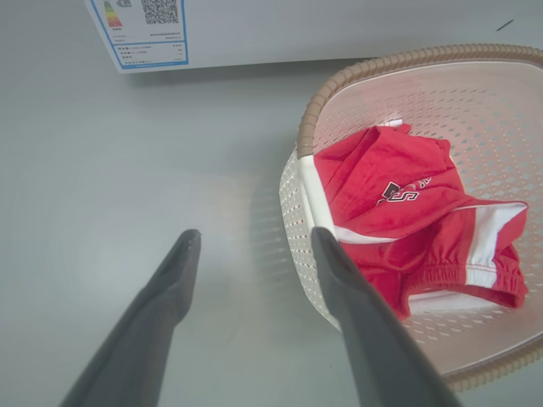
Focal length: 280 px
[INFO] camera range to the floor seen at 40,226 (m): 0.273
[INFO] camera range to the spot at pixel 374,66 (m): 0.200
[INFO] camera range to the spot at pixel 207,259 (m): 0.302
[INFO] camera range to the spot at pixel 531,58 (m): 0.238
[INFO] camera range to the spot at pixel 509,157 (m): 0.312
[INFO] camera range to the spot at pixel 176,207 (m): 0.305
